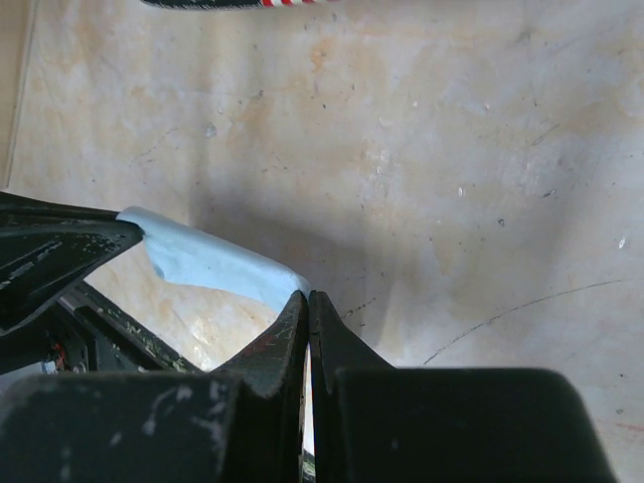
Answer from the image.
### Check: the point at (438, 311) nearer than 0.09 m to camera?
no

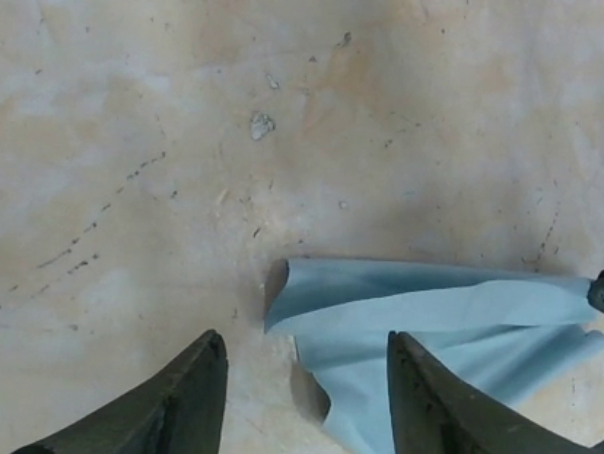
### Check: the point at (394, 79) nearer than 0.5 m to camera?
yes

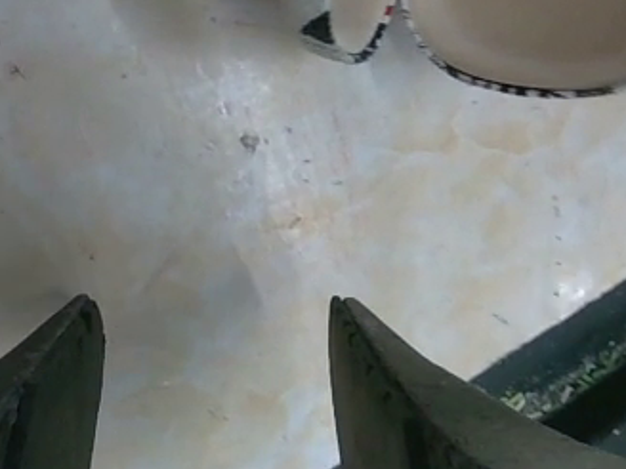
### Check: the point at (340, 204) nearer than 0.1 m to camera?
no

